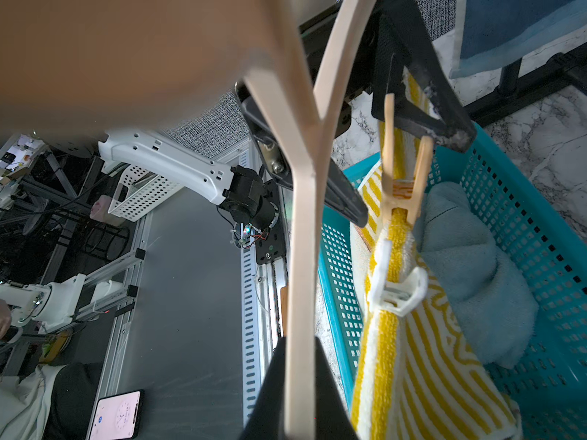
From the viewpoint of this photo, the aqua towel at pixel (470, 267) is 31 centimeters away.
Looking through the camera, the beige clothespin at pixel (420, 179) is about 15 centimeters away.
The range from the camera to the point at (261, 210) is 52 centimeters.
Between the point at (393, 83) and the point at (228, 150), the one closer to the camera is the point at (393, 83).
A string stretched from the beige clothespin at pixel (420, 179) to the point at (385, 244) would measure 5 centimeters.
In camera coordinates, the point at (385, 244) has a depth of 14 centimeters.
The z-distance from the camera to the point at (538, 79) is 37 centimeters.
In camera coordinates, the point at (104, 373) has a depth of 65 centimeters.
